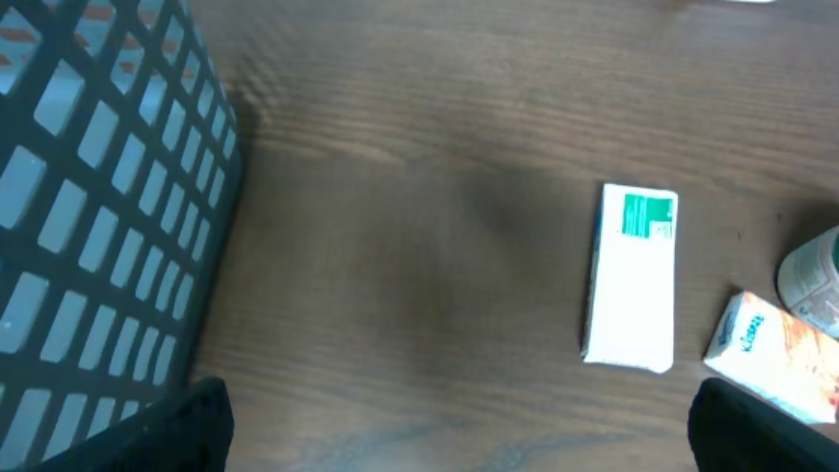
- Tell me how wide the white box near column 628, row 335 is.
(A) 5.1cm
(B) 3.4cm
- A
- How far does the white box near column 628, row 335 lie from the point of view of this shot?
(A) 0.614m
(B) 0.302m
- B
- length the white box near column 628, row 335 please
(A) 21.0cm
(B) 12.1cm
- B
